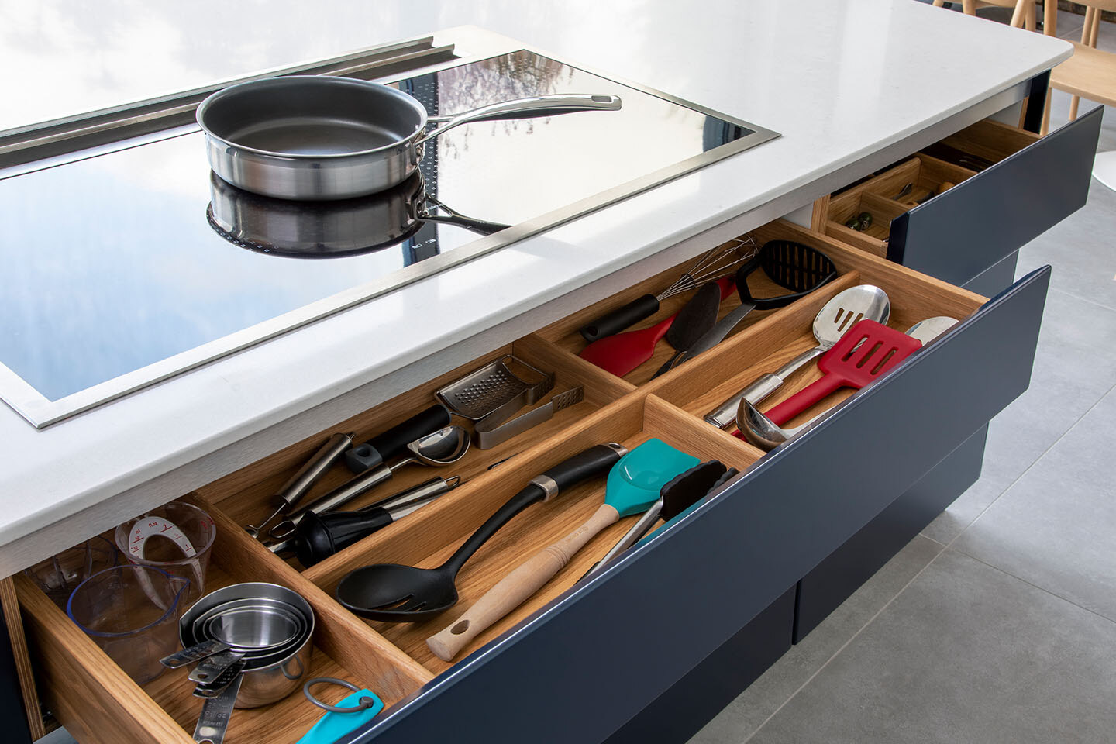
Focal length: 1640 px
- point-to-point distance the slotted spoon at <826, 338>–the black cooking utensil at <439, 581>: 1.6 feet
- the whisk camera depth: 5.7 feet
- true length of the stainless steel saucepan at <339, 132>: 1.2 feet
